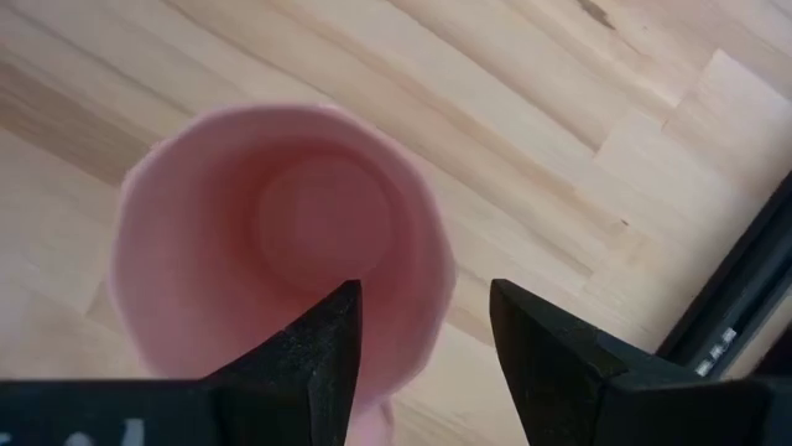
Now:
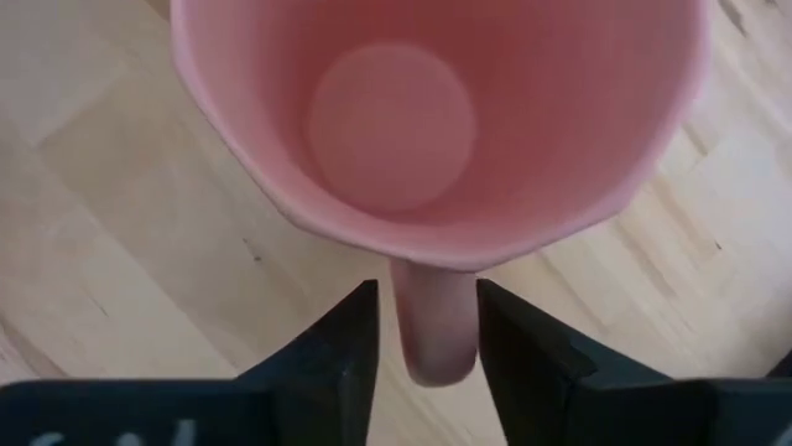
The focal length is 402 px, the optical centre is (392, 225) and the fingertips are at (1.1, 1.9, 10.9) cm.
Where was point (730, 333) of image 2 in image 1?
[651, 290]
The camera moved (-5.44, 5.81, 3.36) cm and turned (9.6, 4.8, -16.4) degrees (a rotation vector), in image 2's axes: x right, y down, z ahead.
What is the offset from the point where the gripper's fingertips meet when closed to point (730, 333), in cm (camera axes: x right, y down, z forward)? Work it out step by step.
Same point in image 1: (651, 290)
Lens distortion: small
With the camera's turn undone = (651, 290) rotated by (-9.6, -4.8, 16.4) degrees = (581, 424)
Parallax in x = 581 − 730 = -149 px
Pixels from centre = 581 − 392 = 189 px
Depth = (focal length × move right − pixels from centre × move ahead) / parallax = (402 × (-5.44) − 189 × 3.36) / (-149) = (-2186.88 − 635.04) / (-149) = -2821.92 / (-149) = 18.9 cm
Right of the camera ≈ 16.1 cm
Down from the camera ≈ 5.2 cm
Offset = (right, down, depth) − fingertips = (16.1, 5.2, 18.9) − (1.1, 1.9, 10.9) = (15.0, 3.3, 8.0) cm
Is that point where the fingertips would close? no
